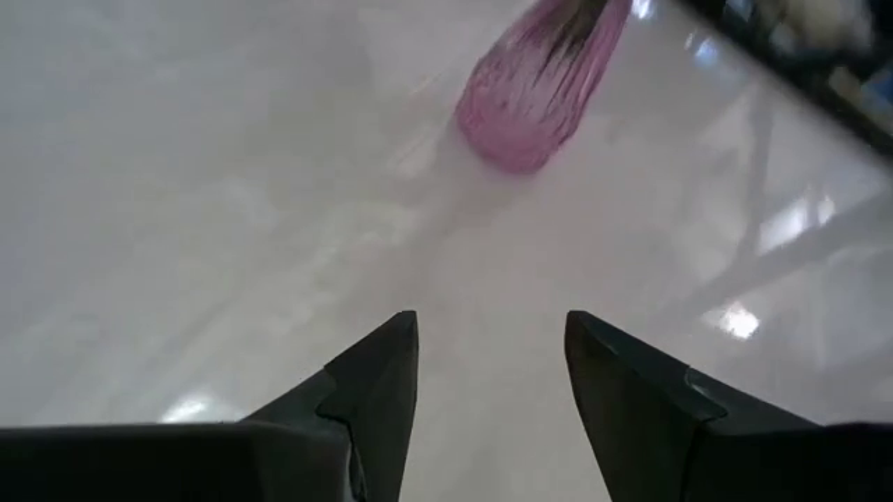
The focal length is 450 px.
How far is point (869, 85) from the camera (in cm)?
54.3
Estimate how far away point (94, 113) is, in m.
0.18
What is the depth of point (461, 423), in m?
0.18
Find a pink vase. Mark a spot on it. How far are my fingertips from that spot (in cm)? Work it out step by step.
Where the fingertips would meet: at (492, 334), depth ~ 11.0 cm
Pink vase: at (542, 84), depth ~ 23.4 cm
Ahead = object depth - fingertip depth = 23.4 - 11.0 = 12.4 cm
Right of the fingertips ~ 3.7 cm
Down from the fingertips ~ -10.8 cm
Total distance = sqrt(ahead**2 + right**2 + down**2) = sqrt(12.4**2 + 3.7**2 + (-10.8)**2) = 16.9 cm
